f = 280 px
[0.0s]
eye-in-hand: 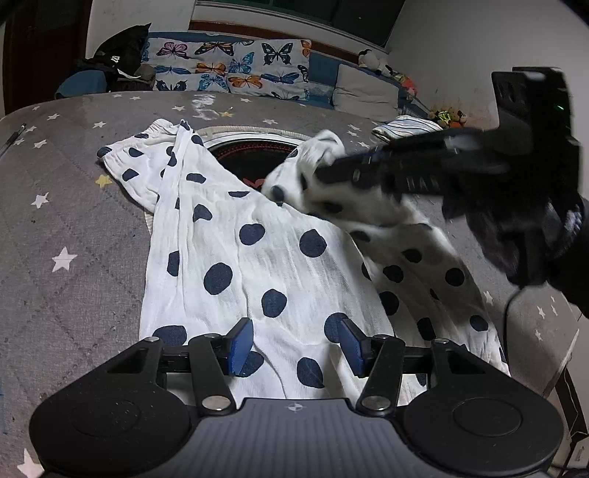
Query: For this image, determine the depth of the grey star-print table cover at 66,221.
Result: 17.8 centimeters.
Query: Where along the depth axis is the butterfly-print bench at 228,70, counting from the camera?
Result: It's about 144.7 centimeters away.
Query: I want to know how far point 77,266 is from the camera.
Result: Around 15.8 centimeters.
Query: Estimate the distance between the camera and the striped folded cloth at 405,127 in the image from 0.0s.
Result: Approximately 58.1 centimeters.
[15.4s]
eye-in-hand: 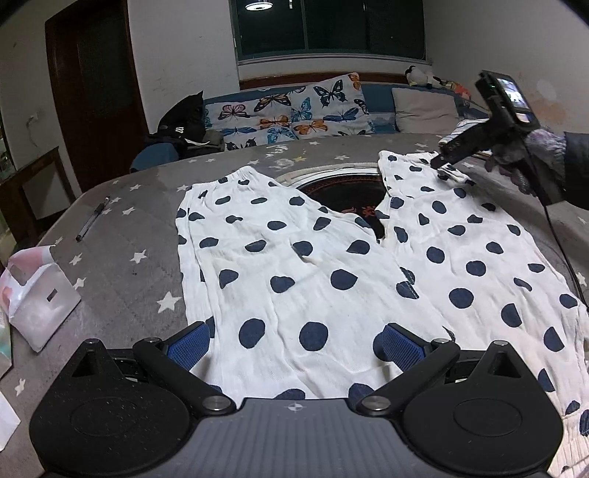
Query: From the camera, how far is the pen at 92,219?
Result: I'd say 38.0 centimeters.
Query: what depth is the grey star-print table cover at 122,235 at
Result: It's roughly 32.5 centimeters from the lens.
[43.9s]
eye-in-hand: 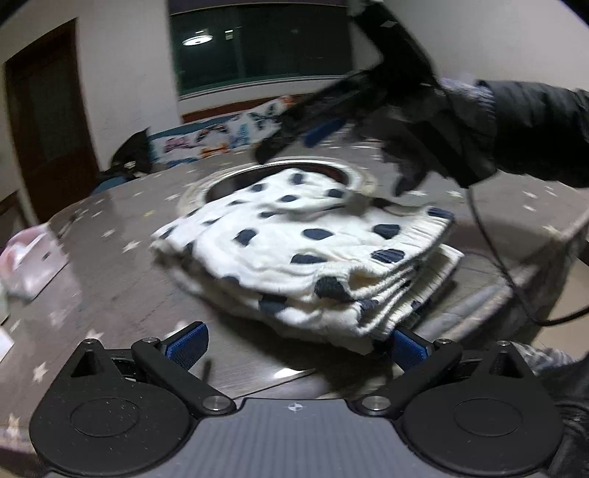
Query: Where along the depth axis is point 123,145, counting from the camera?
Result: That's 165.4 centimeters.
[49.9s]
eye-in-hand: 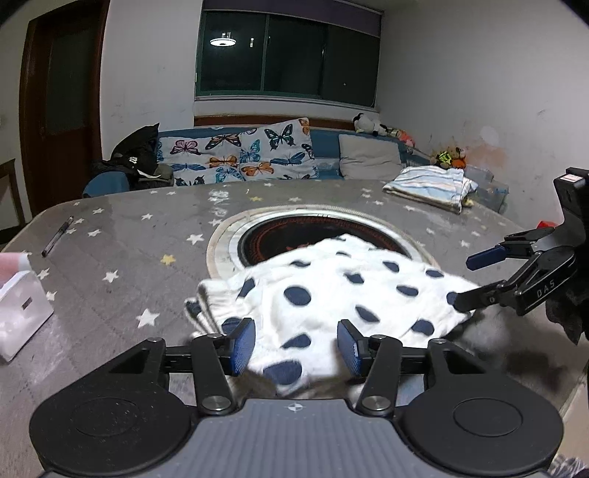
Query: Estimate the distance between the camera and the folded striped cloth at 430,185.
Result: It's roughly 60.5 centimeters from the lens.
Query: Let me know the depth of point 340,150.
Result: I'd estimate 214.0 centimeters.
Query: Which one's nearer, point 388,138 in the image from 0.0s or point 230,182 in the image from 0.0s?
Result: Looks like point 230,182 in the image from 0.0s.
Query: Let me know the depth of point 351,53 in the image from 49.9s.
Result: It's roughly 248.4 centimeters from the lens.
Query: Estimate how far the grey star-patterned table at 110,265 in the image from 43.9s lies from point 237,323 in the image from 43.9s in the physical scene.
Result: 20.0 centimeters
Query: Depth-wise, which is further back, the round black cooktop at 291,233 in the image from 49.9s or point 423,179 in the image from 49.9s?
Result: Point 423,179 in the image from 49.9s is the farther one.
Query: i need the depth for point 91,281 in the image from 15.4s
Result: Somewhere near 25.4 centimeters.
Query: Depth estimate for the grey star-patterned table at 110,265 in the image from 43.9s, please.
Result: Looks like 27.0 centimeters.
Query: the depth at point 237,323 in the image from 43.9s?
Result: It's 18.6 centimeters away.
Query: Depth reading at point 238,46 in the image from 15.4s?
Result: Somewhere near 203.2 centimeters.
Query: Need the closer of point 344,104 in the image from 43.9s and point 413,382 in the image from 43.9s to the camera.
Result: That would be point 413,382 in the image from 43.9s.
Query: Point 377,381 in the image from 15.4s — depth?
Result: Around 14.9 centimeters.
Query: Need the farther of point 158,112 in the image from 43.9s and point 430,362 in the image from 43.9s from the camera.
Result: That's point 158,112 in the image from 43.9s.
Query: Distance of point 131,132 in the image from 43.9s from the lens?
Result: Close to 176.3 centimeters.
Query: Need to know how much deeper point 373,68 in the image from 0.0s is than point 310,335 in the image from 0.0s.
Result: Point 373,68 in the image from 0.0s sits 169.8 centimeters further back.
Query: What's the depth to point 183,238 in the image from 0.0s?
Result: That's 20.3 centimeters.
